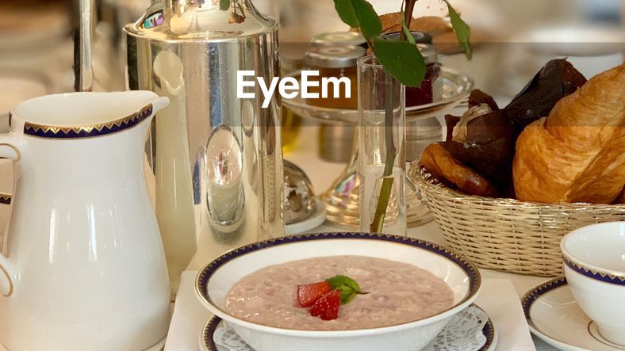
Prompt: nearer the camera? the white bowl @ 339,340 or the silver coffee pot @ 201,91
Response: the white bowl

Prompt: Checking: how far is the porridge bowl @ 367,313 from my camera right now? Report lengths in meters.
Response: 0.995 m

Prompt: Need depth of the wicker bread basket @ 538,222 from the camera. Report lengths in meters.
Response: 1.145 m

